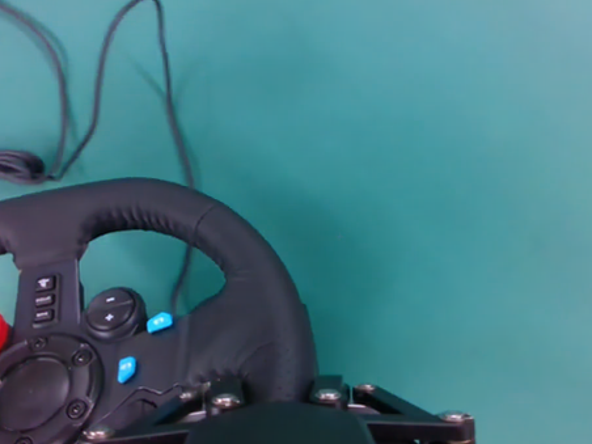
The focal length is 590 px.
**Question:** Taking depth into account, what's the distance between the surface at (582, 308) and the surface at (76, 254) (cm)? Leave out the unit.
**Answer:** 38.5

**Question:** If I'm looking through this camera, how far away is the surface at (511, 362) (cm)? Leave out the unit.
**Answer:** 47.8

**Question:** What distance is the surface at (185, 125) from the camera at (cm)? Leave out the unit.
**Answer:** 44.8

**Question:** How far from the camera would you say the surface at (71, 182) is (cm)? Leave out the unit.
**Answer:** 44.4

